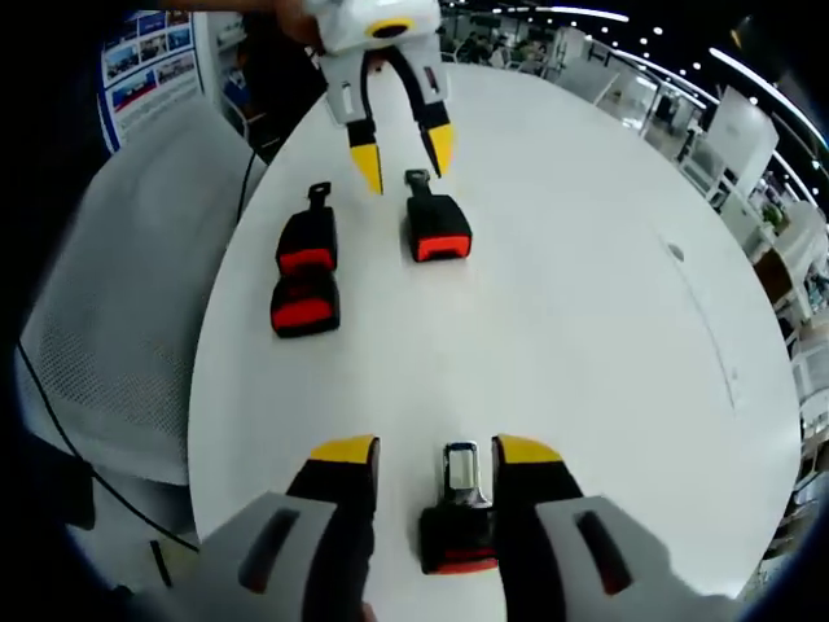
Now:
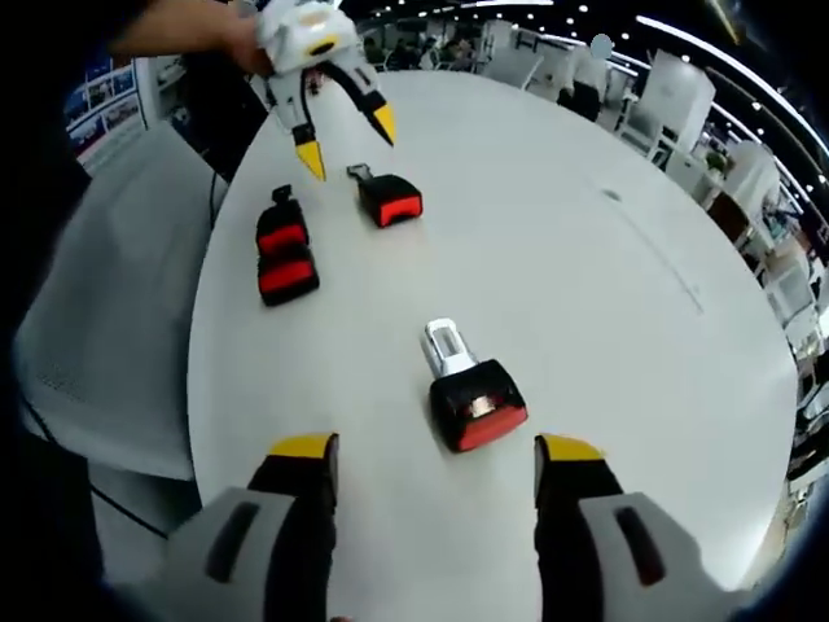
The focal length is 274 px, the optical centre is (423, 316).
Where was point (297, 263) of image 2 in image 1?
[315, 301]
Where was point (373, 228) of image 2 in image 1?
[411, 261]
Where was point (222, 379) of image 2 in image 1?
[226, 403]
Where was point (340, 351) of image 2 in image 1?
[349, 409]
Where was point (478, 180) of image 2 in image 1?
[539, 215]
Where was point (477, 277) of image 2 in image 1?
[516, 347]
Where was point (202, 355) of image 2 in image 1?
[210, 371]
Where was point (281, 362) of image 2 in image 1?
[287, 404]
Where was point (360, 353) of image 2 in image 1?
[371, 415]
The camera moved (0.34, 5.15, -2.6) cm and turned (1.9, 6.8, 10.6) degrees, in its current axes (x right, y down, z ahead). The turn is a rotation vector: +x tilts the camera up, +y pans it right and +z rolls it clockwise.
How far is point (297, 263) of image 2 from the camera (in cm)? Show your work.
Same point in image 1: (315, 301)
Lens distortion: too large to triangulate
Estimated depth ≈ 19.5 cm
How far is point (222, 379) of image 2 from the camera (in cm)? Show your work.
Same point in image 1: (226, 403)
Lens distortion: too large to triangulate
Estimated depth ≈ 16.9 cm
